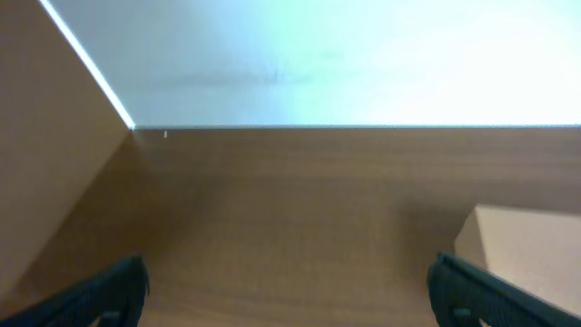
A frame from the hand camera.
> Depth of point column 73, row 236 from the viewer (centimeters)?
55.2 centimeters or so.
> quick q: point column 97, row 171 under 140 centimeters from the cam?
yep
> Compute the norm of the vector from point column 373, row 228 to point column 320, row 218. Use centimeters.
Around 8.9 centimeters.
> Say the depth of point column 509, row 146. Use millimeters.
About 563 millimeters.
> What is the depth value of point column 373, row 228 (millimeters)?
Roughly 484 millimeters.
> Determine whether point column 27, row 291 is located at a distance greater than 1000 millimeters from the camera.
nope
